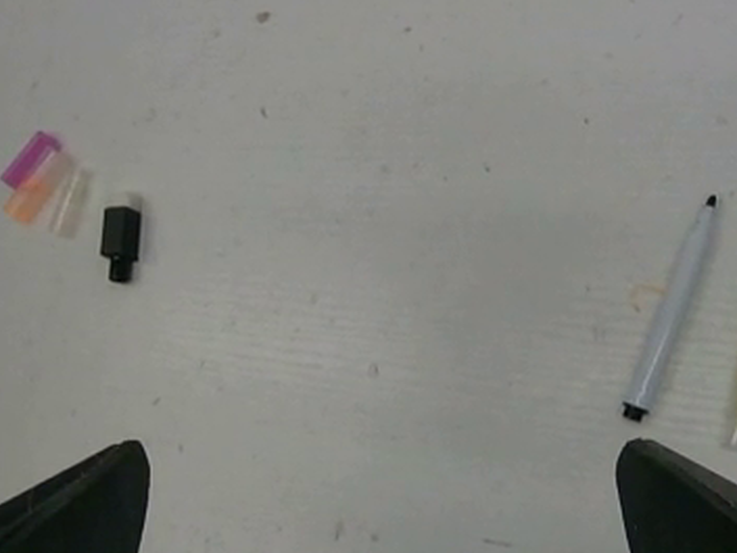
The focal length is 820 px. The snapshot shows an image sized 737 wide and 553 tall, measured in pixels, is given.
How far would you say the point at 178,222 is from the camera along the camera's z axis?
1.237 feet

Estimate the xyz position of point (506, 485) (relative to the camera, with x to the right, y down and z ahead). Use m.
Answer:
(0.052, 0.079, 0.304)

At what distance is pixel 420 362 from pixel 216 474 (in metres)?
0.10

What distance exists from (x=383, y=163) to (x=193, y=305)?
0.342ft

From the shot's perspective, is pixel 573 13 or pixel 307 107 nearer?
pixel 573 13

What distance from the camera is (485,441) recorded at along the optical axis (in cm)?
31.0

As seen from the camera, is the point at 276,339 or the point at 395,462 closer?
the point at 395,462

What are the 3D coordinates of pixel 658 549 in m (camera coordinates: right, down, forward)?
(0.046, 0.043, 0.125)

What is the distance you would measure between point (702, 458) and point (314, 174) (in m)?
0.19

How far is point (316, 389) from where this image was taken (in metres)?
0.34

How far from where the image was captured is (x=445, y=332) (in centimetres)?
32.5

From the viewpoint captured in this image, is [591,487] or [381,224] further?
[381,224]

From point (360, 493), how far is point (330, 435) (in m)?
0.03

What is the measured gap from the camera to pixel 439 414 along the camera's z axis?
0.32m

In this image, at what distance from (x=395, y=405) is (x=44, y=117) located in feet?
0.77

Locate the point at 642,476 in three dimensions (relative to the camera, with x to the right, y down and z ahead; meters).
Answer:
(0.046, 0.034, 0.134)

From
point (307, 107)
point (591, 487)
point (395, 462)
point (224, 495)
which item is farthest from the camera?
point (307, 107)

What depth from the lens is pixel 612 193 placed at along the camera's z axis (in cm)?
31.6

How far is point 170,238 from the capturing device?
377 mm

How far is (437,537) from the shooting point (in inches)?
12.14

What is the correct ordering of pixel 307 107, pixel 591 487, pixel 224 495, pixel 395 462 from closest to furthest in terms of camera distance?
1. pixel 591 487
2. pixel 395 462
3. pixel 224 495
4. pixel 307 107

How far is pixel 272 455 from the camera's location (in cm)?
33.7

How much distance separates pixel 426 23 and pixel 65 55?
18.7 cm
